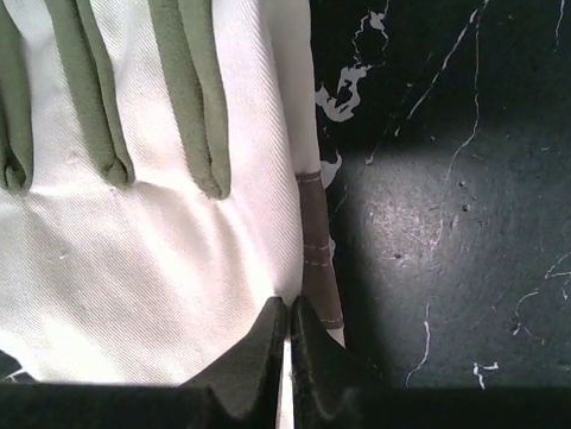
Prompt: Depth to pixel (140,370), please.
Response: 6.2in

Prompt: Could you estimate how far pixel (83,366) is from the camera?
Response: 6.2in

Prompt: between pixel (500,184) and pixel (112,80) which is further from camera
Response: Pixel (500,184)

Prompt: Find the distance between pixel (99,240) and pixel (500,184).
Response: 5.6in

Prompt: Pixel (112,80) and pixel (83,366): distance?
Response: 3.7in

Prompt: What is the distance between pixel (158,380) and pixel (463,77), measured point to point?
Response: 5.8in

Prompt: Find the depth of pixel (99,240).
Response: 6.0in

